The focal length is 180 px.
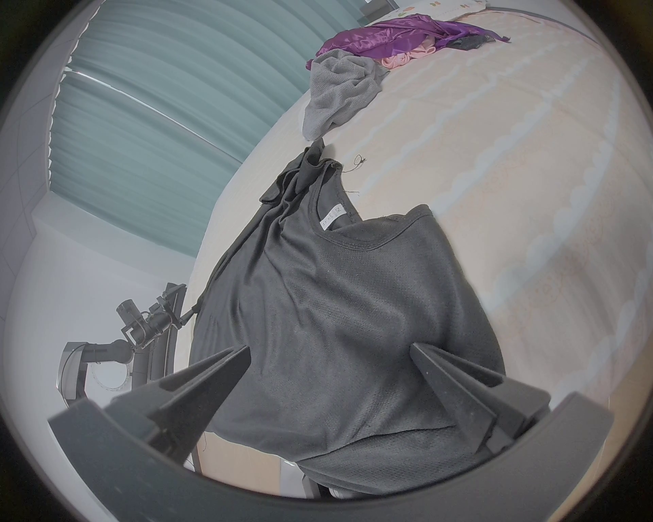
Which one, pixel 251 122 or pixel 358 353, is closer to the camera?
pixel 358 353

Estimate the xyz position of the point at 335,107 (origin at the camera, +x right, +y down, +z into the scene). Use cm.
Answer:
(1.5, -26.6, 24.3)

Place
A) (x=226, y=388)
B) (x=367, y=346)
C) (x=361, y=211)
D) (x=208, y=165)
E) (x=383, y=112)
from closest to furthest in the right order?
1. (x=226, y=388)
2. (x=367, y=346)
3. (x=361, y=211)
4. (x=383, y=112)
5. (x=208, y=165)

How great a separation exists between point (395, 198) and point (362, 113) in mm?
215

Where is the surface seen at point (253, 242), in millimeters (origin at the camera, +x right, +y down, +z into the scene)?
(-134, -34, 307)

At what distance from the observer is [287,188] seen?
25.7 centimetres

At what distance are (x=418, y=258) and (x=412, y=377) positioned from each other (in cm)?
7.6

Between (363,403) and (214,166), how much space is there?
1.88 m

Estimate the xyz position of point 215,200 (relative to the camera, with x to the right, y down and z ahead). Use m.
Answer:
(-1.163, -0.642, 1.610)

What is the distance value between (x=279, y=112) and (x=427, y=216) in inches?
62.54

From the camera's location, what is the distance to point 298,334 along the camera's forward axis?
6.16 inches

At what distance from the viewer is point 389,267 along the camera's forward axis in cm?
12.3

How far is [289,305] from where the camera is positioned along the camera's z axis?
182 millimetres

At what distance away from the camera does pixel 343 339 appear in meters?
0.12

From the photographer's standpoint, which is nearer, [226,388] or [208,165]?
[226,388]

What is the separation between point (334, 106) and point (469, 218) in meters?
0.29

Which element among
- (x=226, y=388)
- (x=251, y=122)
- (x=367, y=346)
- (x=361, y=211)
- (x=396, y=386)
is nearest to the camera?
(x=226, y=388)

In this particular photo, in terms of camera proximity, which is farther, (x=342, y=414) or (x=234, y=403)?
(x=234, y=403)

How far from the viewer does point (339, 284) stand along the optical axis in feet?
0.49

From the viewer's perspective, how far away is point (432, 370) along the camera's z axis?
2.61 inches

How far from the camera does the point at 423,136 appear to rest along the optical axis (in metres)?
0.15

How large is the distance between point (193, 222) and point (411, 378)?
2.38m

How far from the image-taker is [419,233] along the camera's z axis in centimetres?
11.5
